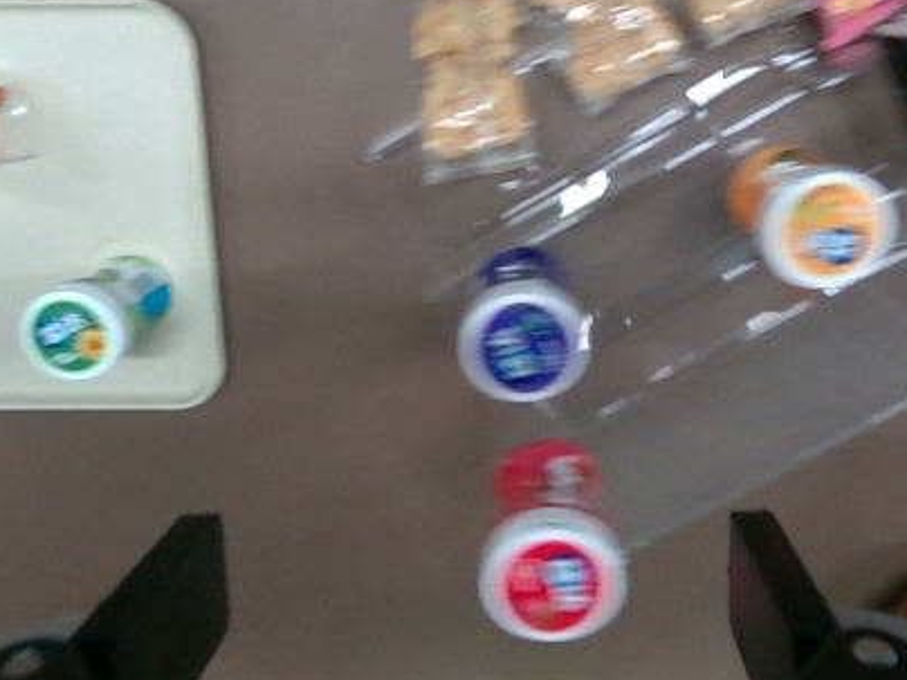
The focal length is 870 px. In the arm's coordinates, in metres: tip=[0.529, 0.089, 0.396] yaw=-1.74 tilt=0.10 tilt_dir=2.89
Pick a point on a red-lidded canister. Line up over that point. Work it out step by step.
Red-lidded canister: at (551, 566)
Spot straight below the gripper: (532, 163)
Gap right in the image ≈ 0.010 m
Gap up in the image ≈ -0.130 m
Image right, in the arm's axes = (cos(yaw), sin(yaw)) = (cos(-1.74), sin(-1.74)) = (-0.168, -0.986)
Image up, in the arm's axes = (-sin(yaw), cos(yaw)) = (0.986, -0.168)
Move = gap right × image right + gap up × image up = 0.010 × (-0.168, -0.986) + (-0.130) × (0.986, -0.168) = (-0.130, 0.012) m
Goal = tip + move = (0.529, 0.089) + (-0.130, 0.012) = (0.399, 0.101) m
Distance to move = √((-0.130)² + 0.012²) = 0.131 m
Lined up already (within 0.02 m)? 0.131 ≥ 0.02, so no
